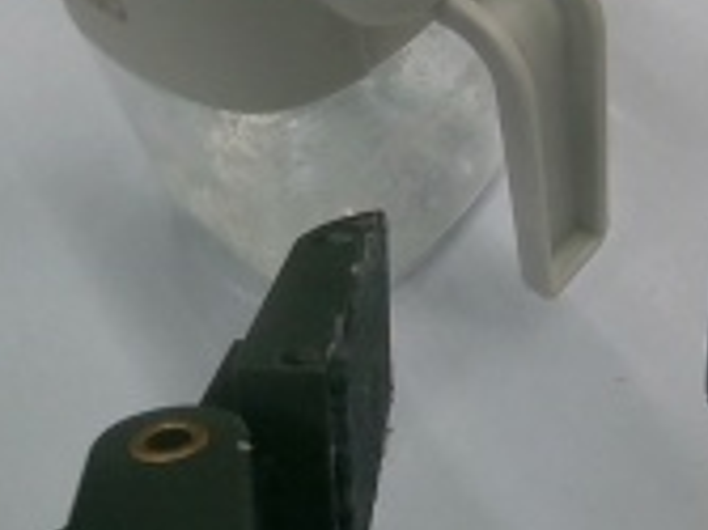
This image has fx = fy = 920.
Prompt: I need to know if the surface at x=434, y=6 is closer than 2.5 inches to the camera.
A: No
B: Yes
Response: A

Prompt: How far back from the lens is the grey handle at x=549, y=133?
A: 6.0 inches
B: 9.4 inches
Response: A

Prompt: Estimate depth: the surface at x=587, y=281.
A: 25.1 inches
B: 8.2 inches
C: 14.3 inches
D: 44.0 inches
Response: B

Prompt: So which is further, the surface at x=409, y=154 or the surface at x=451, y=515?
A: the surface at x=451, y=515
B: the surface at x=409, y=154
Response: B

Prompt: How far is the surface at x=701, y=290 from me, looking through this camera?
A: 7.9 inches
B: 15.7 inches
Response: A

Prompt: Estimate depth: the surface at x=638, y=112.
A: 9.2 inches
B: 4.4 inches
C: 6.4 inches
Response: A

